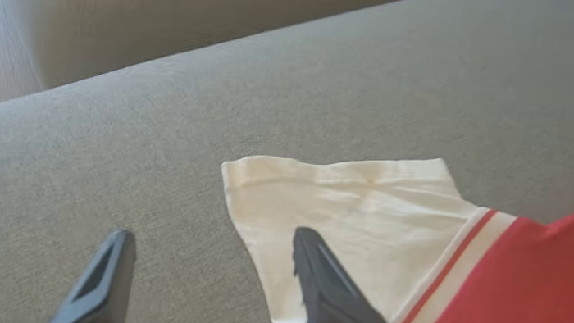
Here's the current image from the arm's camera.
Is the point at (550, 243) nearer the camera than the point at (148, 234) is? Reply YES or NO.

NO

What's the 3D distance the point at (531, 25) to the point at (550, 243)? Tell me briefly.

Around 24.7 cm.

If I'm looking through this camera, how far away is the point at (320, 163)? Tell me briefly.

It's 25.6 cm away.

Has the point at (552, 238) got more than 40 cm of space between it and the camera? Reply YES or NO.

NO

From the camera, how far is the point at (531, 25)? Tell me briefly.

The point at (531, 25) sits about 41.1 cm away.

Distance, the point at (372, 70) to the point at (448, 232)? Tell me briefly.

About 13.9 cm apart.

